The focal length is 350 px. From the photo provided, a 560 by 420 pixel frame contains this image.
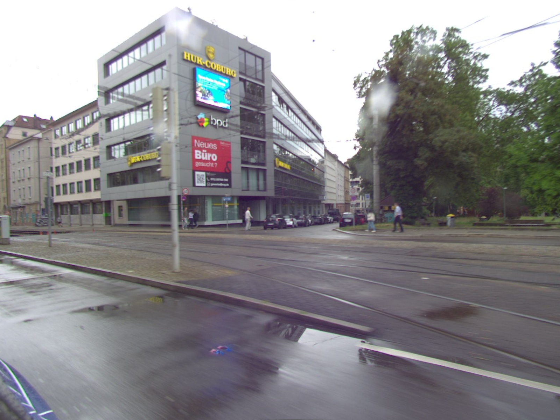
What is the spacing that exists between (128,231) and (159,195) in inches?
507

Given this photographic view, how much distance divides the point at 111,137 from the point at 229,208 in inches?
632

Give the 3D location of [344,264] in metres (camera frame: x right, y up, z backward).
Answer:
(1.94, -1.58, -10.35)

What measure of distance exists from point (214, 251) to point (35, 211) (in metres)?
59.5

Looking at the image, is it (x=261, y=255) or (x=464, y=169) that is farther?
(x=464, y=169)

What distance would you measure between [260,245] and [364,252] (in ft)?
20.3

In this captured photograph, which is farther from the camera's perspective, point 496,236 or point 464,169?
point 464,169

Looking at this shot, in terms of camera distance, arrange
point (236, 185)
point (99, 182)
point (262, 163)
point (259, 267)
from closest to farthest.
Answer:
point (259, 267)
point (236, 185)
point (262, 163)
point (99, 182)

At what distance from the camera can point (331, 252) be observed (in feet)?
46.7

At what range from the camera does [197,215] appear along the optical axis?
31150mm

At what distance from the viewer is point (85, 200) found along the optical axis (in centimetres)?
5158

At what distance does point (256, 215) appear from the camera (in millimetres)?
40894

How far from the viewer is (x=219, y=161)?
34.2 metres

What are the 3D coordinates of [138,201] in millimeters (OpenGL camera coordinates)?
(-14169, 790, -35678)

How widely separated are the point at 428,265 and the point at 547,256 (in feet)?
15.1

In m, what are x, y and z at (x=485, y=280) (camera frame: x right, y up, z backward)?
(4.50, -1.49, -7.45)

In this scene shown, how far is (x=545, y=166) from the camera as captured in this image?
21135 millimetres

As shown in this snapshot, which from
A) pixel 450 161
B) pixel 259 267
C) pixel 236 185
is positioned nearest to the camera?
pixel 259 267

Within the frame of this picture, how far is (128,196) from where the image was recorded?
37.0 meters

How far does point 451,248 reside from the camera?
13.7 metres

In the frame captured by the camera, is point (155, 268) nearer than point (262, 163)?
Yes

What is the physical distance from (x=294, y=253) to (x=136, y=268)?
6.19 m

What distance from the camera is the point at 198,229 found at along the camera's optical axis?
32.6m
